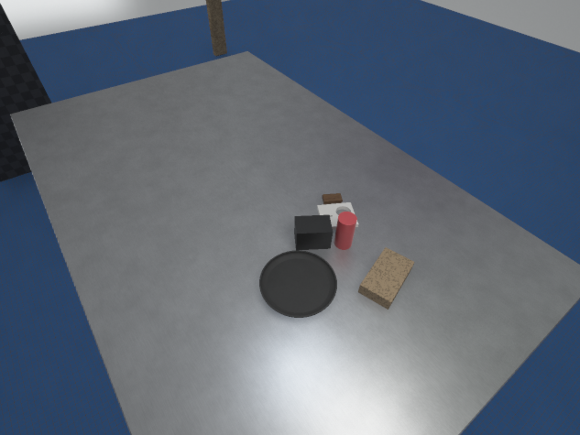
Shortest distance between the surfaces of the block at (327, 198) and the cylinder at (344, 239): 113 mm
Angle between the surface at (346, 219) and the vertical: 89 deg
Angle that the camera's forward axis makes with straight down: 43 deg
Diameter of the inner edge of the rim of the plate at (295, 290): 162 mm
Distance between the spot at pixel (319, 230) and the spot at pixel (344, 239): 63 mm
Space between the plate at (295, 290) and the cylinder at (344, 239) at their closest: 57 mm
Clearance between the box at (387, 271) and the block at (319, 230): 110 mm
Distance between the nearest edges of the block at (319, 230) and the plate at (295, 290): 12 mm
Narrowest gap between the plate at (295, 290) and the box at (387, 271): 46 mm
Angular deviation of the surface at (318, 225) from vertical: 90 deg
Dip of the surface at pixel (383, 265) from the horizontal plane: 0 deg
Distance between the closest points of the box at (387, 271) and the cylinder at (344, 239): 73 mm
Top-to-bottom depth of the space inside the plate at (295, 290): 11 mm
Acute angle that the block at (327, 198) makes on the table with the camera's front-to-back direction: 82 deg
